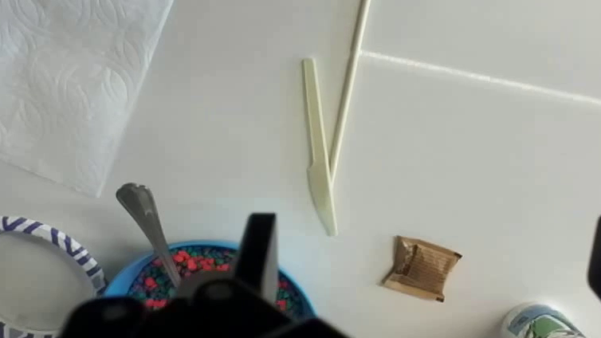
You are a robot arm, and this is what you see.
Along the viewing direction, how far away is the point at (359, 309)?

Maybe 20.4 in.

What is the Euclidean distance between the point at (359, 309) and the point at (123, 168)?

About 9.3 in apart.

Is the point at (378, 334) less than 29 in out from the lens?

yes

i need the depth for the point at (303, 199)

The point at (303, 199) sits about 19.1 in away.

What distance is the point at (327, 242) from the camera at?

About 19.5 in from the camera.

Along the viewing direction, how far away is the point at (443, 87)?

About 17.7 in.

